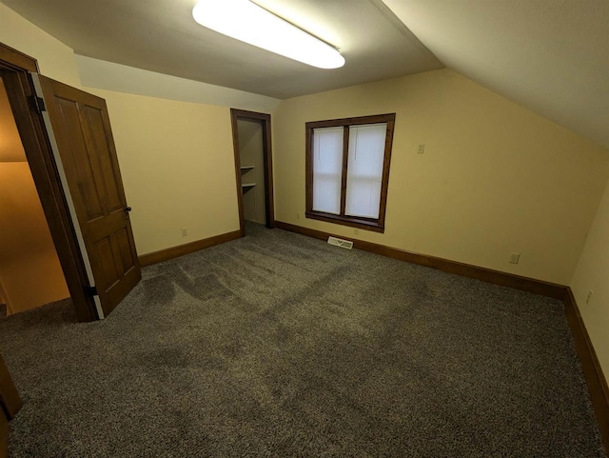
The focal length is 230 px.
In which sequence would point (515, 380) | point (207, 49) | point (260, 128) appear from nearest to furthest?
1. point (515, 380)
2. point (207, 49)
3. point (260, 128)

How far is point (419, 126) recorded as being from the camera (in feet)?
9.25

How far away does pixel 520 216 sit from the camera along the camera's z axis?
2412 millimetres

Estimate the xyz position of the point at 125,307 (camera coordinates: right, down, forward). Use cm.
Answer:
(-175, 76, 228)

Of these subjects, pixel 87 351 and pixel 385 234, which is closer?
pixel 87 351

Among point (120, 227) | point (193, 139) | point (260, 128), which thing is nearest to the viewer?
point (120, 227)

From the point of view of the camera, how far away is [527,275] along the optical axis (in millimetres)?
2477

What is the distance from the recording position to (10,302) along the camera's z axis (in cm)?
350

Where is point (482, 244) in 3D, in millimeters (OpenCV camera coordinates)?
(2039, 174, 2670)

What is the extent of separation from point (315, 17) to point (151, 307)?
276 centimetres

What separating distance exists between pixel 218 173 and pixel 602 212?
4.30 m

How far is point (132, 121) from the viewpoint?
109 inches

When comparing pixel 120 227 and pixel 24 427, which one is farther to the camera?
pixel 120 227

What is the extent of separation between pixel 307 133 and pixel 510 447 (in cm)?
388

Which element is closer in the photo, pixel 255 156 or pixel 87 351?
pixel 87 351

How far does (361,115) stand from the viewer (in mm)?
3232

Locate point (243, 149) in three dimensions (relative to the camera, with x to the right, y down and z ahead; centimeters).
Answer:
(-129, -165, 489)

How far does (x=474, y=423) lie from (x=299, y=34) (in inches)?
102

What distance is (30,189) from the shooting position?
3.23 metres

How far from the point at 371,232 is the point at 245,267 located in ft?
6.24

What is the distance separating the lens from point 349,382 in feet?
4.94

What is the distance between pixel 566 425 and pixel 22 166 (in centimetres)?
585

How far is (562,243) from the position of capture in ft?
7.42
